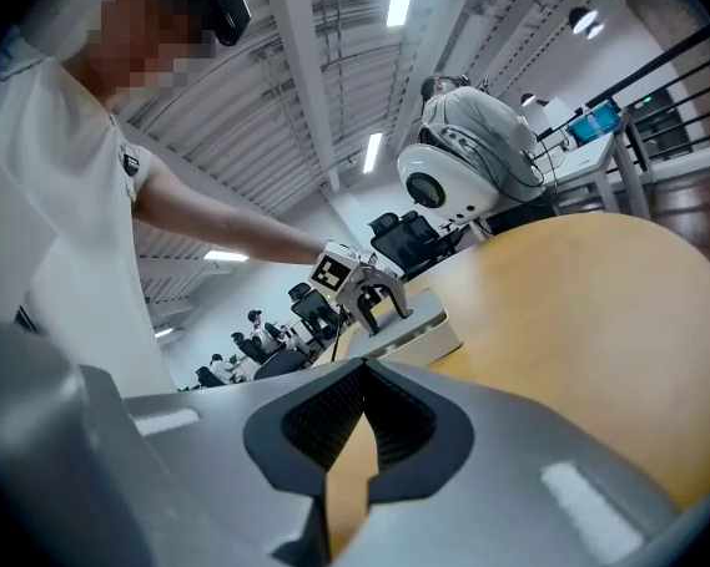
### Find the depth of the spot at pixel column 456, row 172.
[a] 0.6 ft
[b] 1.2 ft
b

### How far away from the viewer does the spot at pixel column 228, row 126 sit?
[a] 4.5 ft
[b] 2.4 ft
a

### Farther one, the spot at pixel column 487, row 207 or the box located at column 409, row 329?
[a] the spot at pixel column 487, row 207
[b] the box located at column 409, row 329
a

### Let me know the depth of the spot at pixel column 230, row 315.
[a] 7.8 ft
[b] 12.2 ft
b

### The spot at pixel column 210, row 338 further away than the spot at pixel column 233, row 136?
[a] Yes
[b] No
a

